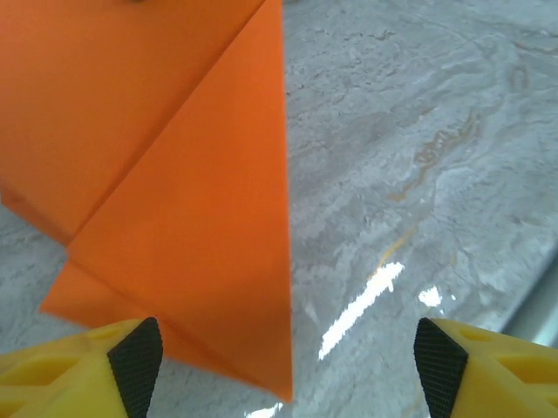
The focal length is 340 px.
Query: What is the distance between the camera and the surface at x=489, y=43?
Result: It's 20.1 cm away.
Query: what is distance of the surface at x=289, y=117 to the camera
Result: Roughly 16.3 cm.
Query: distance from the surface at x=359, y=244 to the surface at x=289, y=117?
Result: roughly 6.8 cm
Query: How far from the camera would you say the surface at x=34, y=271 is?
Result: 12.8 cm, roughly.
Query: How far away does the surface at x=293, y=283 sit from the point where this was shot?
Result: Its depth is about 15.0 cm.
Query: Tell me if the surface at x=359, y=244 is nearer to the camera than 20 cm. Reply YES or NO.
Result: YES.
